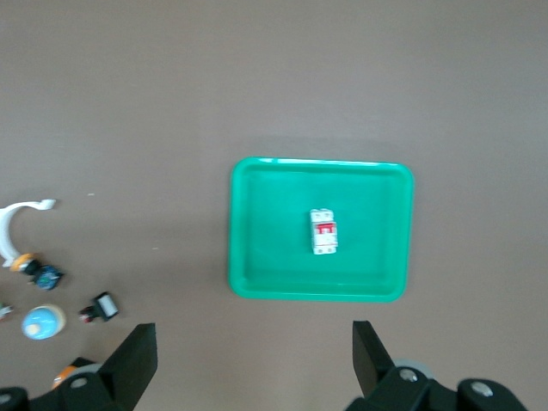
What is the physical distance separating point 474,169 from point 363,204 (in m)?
0.222

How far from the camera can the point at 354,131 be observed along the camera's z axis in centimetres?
62.2

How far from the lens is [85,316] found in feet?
2.076

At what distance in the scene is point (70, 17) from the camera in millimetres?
602

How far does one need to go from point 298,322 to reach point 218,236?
0.232 metres

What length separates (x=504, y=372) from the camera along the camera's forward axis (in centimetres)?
66.8

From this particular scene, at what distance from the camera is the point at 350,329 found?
2.159ft

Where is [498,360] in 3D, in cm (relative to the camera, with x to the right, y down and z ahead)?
(45.7, 31.6, 66.5)

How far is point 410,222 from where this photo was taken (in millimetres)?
609

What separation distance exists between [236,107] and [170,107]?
0.398 ft

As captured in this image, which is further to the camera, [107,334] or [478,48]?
[107,334]

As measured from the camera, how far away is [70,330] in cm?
65.8

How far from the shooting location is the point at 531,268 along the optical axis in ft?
2.123

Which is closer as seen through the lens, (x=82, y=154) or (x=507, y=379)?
(x=82, y=154)

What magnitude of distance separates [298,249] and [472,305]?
1.202 feet

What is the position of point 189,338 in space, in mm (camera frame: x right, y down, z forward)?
(-167, 264, 660)

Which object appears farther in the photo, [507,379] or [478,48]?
[507,379]

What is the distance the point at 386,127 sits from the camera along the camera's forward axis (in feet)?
2.040

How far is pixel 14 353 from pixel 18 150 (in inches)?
15.94

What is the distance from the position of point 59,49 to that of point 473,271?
89.0cm

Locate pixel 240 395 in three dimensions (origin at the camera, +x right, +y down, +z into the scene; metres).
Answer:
(-0.068, 0.388, 0.671)
